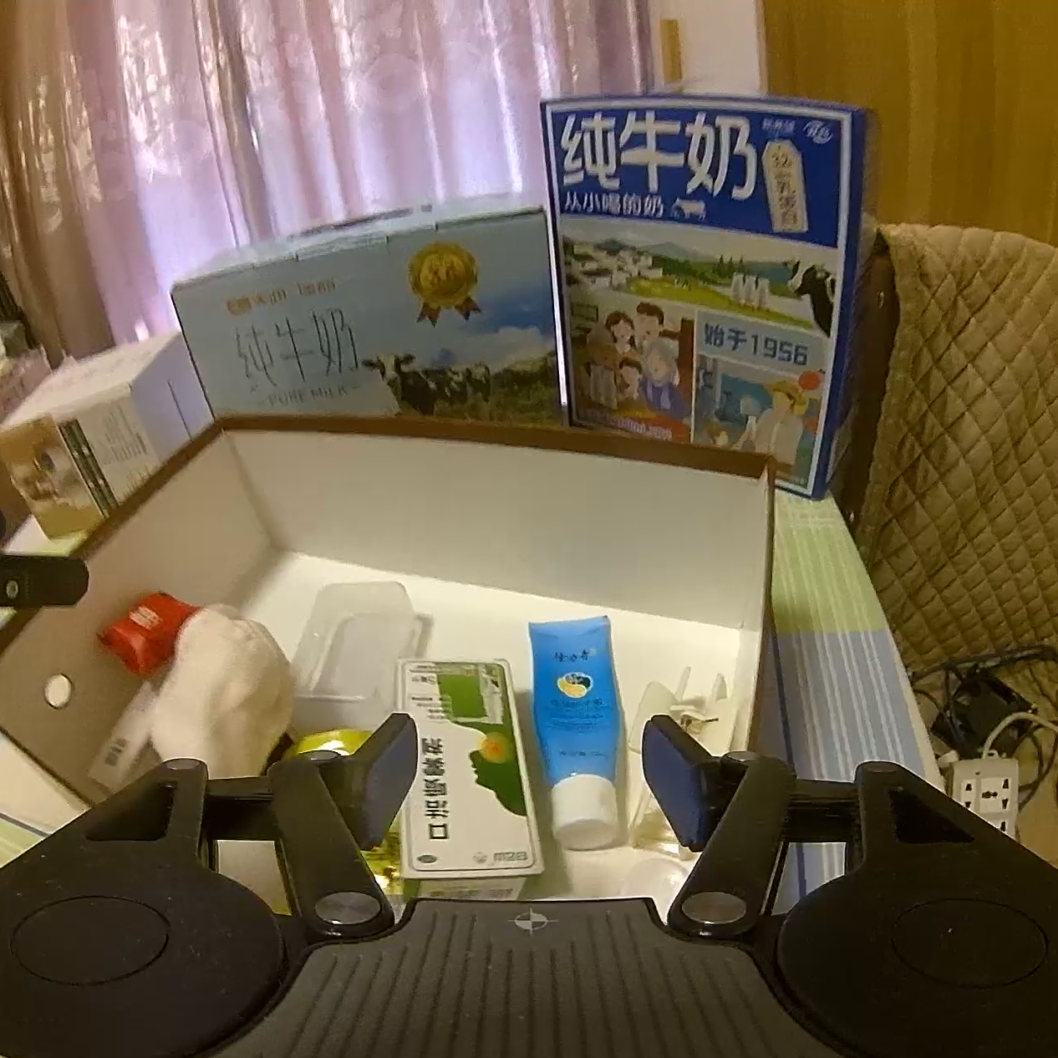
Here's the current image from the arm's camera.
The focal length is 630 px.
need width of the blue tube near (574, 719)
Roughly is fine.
4 centimeters
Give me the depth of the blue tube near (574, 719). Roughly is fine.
29 centimeters
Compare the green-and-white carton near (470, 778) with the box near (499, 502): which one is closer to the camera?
The green-and-white carton
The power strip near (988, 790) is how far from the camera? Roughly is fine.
45 centimeters
